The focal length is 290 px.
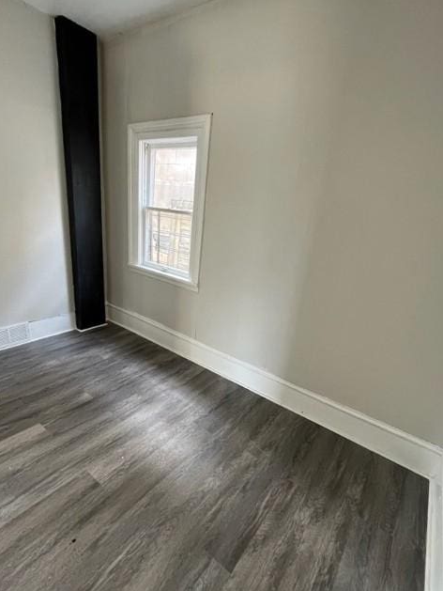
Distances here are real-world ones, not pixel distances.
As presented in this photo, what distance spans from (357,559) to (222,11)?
327cm

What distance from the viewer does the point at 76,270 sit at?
302 centimetres

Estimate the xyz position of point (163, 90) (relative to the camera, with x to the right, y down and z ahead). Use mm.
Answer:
(-474, -1659, 2492)

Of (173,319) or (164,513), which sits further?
(173,319)

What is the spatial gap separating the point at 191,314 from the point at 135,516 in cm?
164

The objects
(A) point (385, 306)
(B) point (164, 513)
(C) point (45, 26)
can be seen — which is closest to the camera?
(B) point (164, 513)

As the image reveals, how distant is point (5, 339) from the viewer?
2.67m

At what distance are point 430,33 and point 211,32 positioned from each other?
4.61 ft

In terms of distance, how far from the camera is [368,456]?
1806 mm

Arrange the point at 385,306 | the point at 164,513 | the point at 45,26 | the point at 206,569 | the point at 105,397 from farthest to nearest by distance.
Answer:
the point at 45,26, the point at 105,397, the point at 385,306, the point at 164,513, the point at 206,569

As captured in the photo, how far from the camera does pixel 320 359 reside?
204cm

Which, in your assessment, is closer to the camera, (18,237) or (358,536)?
(358,536)

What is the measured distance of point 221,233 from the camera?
93.2 inches

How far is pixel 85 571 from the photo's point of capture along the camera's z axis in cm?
110

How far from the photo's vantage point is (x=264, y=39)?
6.44ft

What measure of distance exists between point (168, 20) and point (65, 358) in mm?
2860

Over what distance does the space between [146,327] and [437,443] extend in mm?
2588

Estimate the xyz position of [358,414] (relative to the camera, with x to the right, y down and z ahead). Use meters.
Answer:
(0.92, 0.81, 1.91)

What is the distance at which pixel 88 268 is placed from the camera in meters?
3.10

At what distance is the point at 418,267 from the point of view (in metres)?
1.63

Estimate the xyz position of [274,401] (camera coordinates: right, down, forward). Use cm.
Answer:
(42, 85, 226)

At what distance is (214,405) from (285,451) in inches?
24.1

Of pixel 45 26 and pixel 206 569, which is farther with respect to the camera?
pixel 45 26
